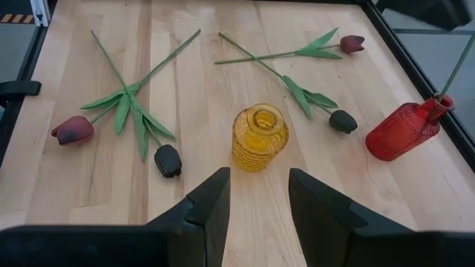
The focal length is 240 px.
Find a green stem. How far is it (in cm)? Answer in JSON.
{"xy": [221, 34], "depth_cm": 49.9}
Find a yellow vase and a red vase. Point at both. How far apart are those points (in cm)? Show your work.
Yellow vase: pixel (260, 126), depth: about 28.4 cm
Red vase: pixel (411, 125), depth: about 34.0 cm
Difference across the image: about 22.1 cm
Depth difference = 34.0 - 28.4 = 5.6 cm
Straight-line distance = sqrt(difference across the image^2 + depth difference^2) = sqrt(22.1^2 + 5.6^2) = 22.8 cm
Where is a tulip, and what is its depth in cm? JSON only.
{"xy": [352, 41], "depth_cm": 51.0}
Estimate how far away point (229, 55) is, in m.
0.47
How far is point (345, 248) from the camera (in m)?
0.06
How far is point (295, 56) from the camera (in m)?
0.50
